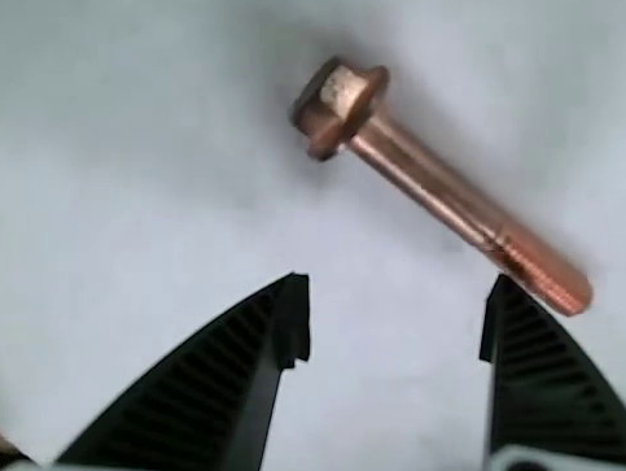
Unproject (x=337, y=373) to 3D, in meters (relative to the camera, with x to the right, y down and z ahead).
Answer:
(0.007, 0.038, 0.165)

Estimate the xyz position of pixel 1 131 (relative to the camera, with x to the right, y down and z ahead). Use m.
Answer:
(-0.073, -0.024, 0.140)

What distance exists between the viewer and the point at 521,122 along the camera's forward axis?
0.356 ft

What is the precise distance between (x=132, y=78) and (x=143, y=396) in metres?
0.065

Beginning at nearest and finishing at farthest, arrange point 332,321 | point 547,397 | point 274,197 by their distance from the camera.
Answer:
point 547,397 < point 274,197 < point 332,321

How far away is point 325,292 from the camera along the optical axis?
0.484 ft

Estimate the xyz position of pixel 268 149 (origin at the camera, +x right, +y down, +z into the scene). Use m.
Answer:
(-0.009, -0.018, 0.126)

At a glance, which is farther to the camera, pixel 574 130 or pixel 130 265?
pixel 130 265

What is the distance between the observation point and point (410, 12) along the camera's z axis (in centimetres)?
10.1

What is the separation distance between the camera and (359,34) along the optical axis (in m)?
0.105

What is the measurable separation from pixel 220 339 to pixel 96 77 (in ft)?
0.202

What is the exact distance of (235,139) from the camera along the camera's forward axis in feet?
0.414

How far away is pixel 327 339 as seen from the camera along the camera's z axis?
158 millimetres

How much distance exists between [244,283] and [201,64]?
0.059 meters

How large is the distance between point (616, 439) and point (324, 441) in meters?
0.120

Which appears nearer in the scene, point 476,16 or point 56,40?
point 476,16

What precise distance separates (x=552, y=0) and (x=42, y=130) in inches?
4.39

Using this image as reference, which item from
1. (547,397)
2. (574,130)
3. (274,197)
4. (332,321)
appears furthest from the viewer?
(332,321)

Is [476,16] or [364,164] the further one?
[364,164]

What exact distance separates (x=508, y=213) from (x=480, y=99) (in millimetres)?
27

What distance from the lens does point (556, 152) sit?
111 mm

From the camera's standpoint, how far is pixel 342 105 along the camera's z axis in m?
0.106

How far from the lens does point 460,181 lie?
0.118 metres
